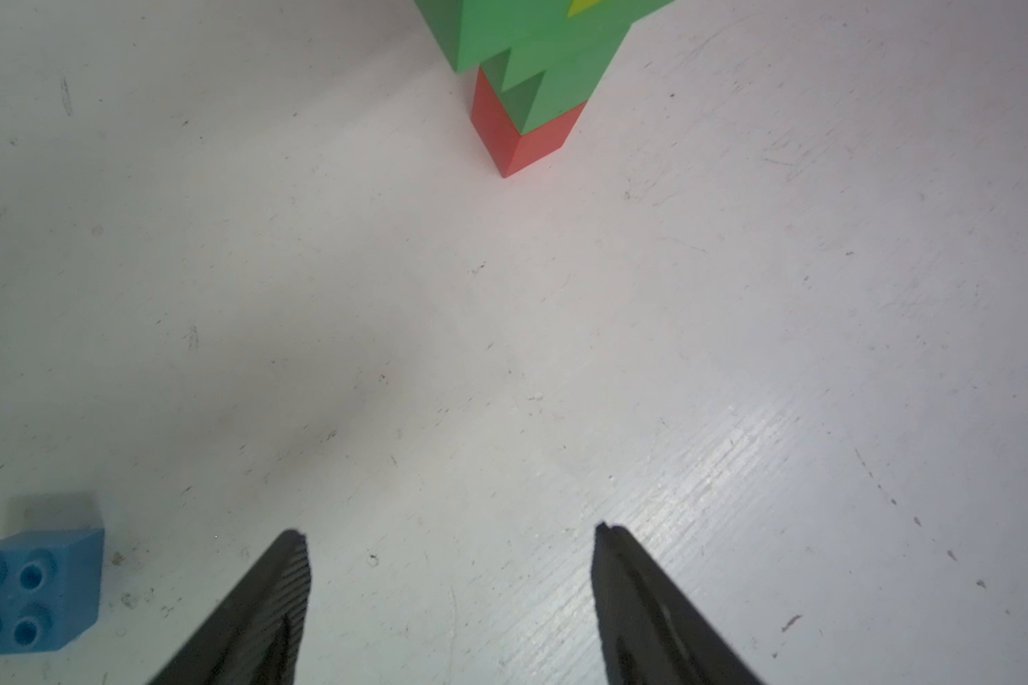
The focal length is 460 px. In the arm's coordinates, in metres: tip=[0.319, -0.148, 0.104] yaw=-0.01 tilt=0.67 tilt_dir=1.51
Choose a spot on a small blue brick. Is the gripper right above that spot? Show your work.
Small blue brick: at (29, 591)
Spot straight below the gripper: (451, 471)
Gap right in the image ≈ -0.140 m
Gap up in the image ≈ -0.030 m
Image right, in the arm's axes = (cos(yaw), sin(yaw)) = (cos(-0.01), sin(-0.01)) = (1.000, -0.010)
Image up, in the arm's axes = (-sin(yaw), cos(yaw)) = (0.010, 1.000)
Move = gap right × image right + gap up × image up = -0.140 × (1.000, -0.010) + (-0.030) × (0.010, 1.000) = (-0.140, -0.029) m
New position = tip + move = (0.319, -0.148) + (-0.140, -0.029) = (0.179, -0.177) m
Distance to move = √((-0.140)² + (-0.029)²) = 0.143 m
Lined up (within 0.02 m)? 0.143 ≥ 0.02, so no
